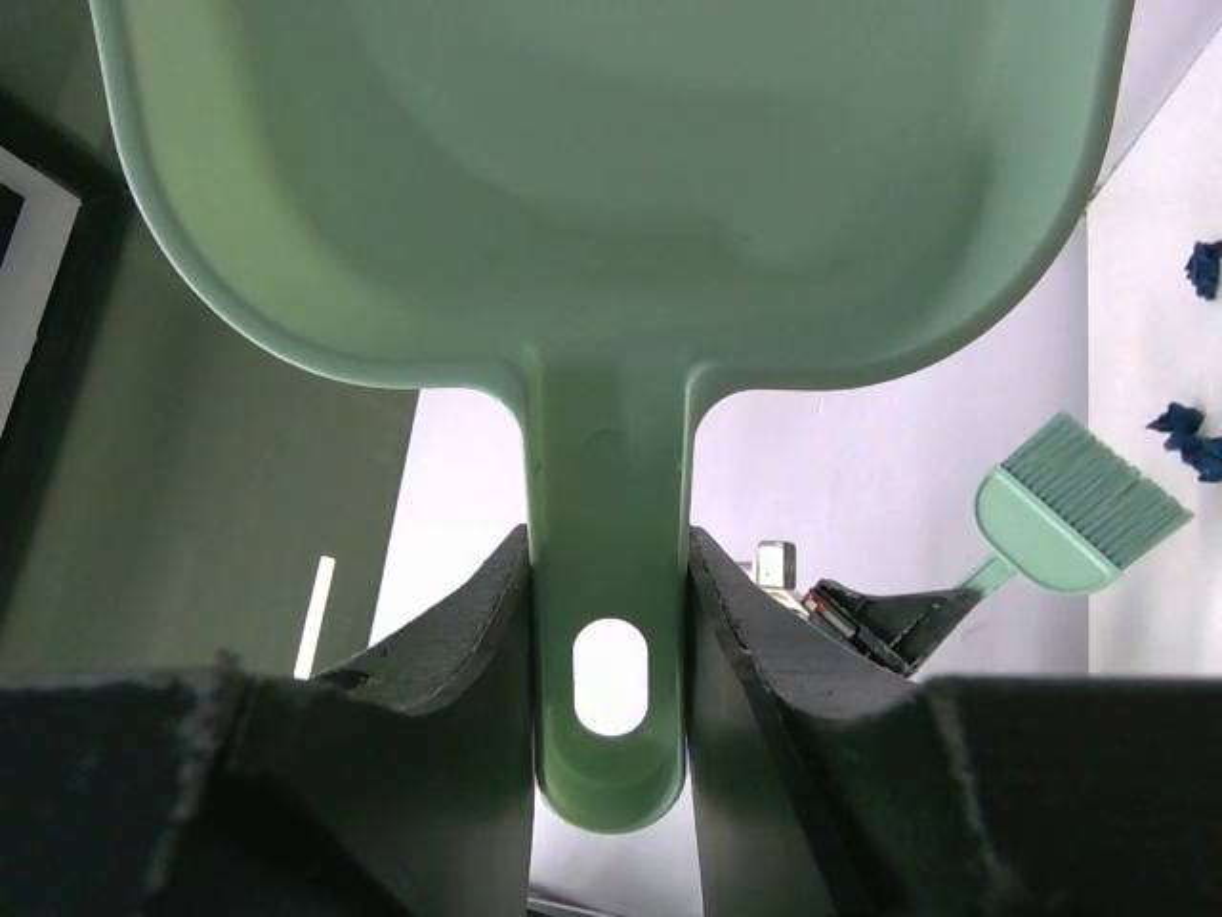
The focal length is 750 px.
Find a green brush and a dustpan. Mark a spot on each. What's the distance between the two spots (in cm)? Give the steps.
Green brush: pixel (1066, 514), depth: about 57.7 cm
Dustpan: pixel (608, 214), depth: about 12.5 cm
Difference in the image plane: about 35.9 cm
Depth difference = 57.7 - 12.5 = 45.2 cm
Straight-line distance = sqrt(difference in the image plane^2 + depth difference^2) = sqrt(35.9^2 + 45.2^2) = 57.7 cm
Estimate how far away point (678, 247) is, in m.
0.12
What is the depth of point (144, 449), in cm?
150.2
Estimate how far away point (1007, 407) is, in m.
1.00
